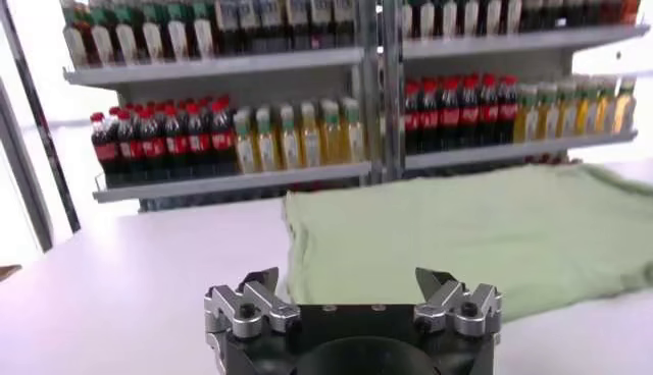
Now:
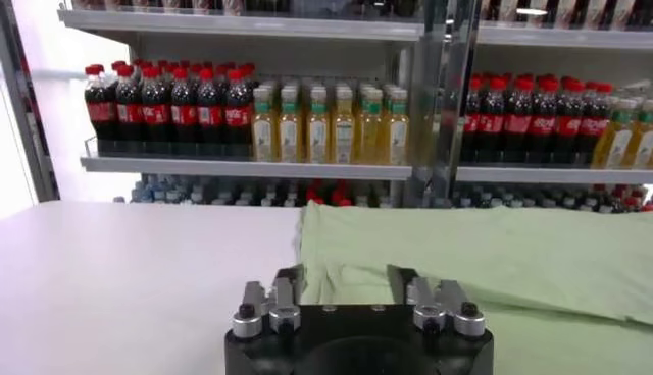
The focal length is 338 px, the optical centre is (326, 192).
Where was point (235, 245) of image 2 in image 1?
[244, 222]
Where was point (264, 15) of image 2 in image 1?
[234, 56]
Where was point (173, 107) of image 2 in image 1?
[168, 139]
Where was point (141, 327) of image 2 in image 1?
[202, 265]
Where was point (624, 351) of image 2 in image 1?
[470, 237]
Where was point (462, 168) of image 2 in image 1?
[411, 157]
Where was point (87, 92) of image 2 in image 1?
[93, 136]
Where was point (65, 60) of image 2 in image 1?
[54, 110]
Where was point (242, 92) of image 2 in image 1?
[223, 119]
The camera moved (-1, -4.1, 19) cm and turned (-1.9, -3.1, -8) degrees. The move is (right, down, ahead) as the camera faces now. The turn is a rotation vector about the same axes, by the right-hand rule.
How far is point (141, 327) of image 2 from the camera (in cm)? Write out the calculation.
In image 1: (202, 265)
Lens distortion: small
Corrected for the turn = (202, 265) rotated by (1.9, 3.1, 8) degrees = (215, 236)
Disparity in y = 236 - 327 = -91 px
Pixels from centre = 236 - 192 = 44 px
Depth = (focal length · move down - pixels from centre · move ahead) / disparity = (338 · (-4.1) - 44 · 19) / (-91) = (-1385.8 - 836) / (-91) = -2221.8 / (-91) = 24.4 cm
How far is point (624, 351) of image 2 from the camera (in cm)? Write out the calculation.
In image 1: (470, 237)
Lens distortion: small
Corrected for the turn = (470, 237) rotated by (1.9, 3.1, 8) degrees = (484, 248)
Disparity in x = 484 - 624 = -140 px
Pixels from centre = 484 - 326 = 158 px
Depth = (focal length · move right - pixels from centre · move ahead) / disparity = (338 · (-1) - 158 · 19) / (-140) = (-338 - 3002) / (-140) = -3340 / (-140) = 23.9 cm
